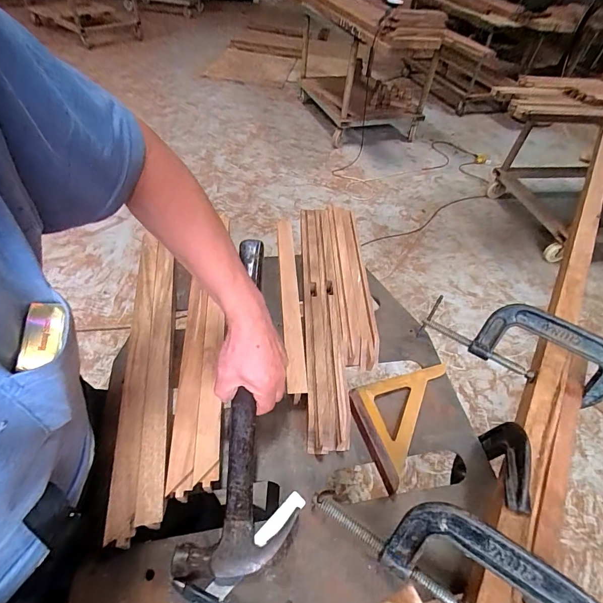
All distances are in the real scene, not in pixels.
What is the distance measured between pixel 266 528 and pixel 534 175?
234.4 centimetres

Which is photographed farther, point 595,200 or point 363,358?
point 595,200

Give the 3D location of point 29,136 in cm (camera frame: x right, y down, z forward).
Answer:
(-18.8, -11.5, 25.2)

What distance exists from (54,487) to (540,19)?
2.779 meters

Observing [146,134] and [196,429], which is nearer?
[146,134]

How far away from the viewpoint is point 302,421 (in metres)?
0.498

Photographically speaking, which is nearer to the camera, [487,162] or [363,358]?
[363,358]

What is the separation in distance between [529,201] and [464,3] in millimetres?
1127

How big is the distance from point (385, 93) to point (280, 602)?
112.07 inches

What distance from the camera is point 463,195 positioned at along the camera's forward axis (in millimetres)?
2216

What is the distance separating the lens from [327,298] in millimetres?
603

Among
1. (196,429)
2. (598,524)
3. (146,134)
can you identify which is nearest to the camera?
(146,134)

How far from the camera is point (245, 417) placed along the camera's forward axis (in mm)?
427

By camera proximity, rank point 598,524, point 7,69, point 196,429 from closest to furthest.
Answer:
1. point 7,69
2. point 196,429
3. point 598,524

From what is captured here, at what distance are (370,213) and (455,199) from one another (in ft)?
1.795

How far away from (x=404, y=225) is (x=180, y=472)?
1.978 metres

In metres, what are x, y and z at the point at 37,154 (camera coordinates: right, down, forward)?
(-0.192, -0.107, 0.265)

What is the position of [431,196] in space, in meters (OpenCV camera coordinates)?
(0.826, -0.668, 2.256)

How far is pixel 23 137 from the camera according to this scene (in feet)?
0.816

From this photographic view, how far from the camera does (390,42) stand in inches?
69.57

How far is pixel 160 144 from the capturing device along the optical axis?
386 mm

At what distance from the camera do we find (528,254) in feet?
6.198

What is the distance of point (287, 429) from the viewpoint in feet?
1.609
